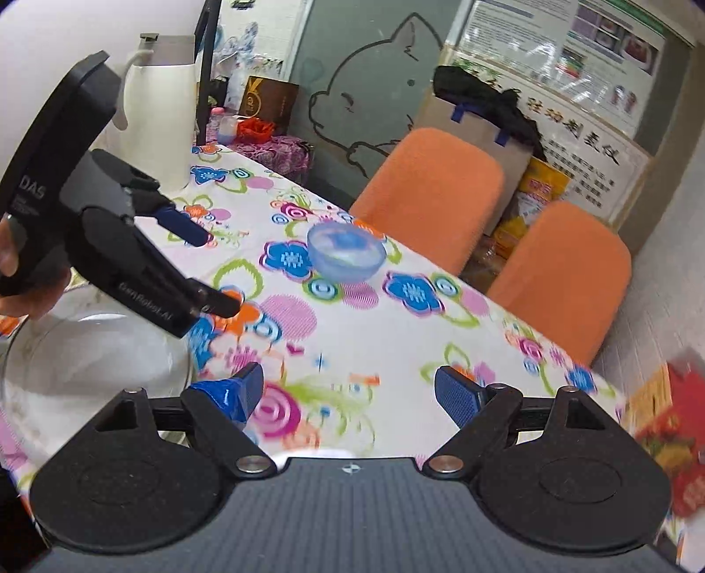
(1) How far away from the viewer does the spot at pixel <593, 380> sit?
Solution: 39.0 cm
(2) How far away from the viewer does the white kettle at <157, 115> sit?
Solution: 34.1 cm
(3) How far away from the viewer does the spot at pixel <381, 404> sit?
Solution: 28.0 cm
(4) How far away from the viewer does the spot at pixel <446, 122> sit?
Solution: 100.5 cm
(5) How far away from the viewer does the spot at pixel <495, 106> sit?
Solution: 90.0 cm
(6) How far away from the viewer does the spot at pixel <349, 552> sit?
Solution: 3.6 cm
